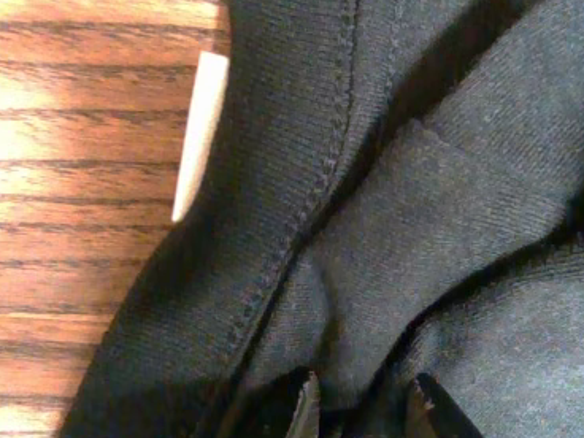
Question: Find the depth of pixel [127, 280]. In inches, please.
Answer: Estimated at 3.6 inches.

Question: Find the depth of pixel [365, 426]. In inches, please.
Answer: Estimated at 3.8 inches.

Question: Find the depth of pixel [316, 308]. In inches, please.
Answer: Estimated at 3.5 inches.

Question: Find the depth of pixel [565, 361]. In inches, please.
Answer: Estimated at 3.8 inches.

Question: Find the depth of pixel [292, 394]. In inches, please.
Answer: Estimated at 3.2 inches.

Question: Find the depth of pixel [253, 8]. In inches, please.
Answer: Estimated at 3.2 inches.

